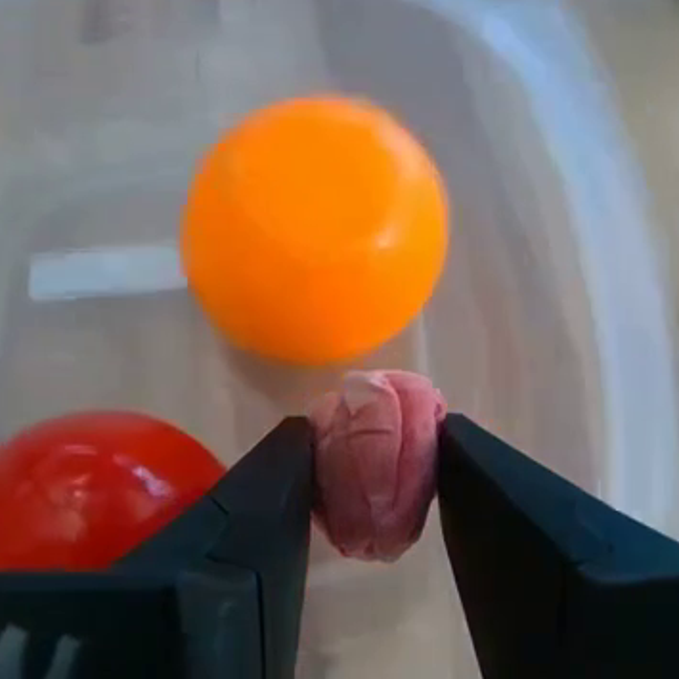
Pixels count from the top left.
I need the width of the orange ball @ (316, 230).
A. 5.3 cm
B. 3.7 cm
A.

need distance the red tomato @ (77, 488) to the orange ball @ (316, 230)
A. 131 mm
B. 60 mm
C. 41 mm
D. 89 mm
B.

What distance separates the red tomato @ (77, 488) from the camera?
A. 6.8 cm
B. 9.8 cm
B.

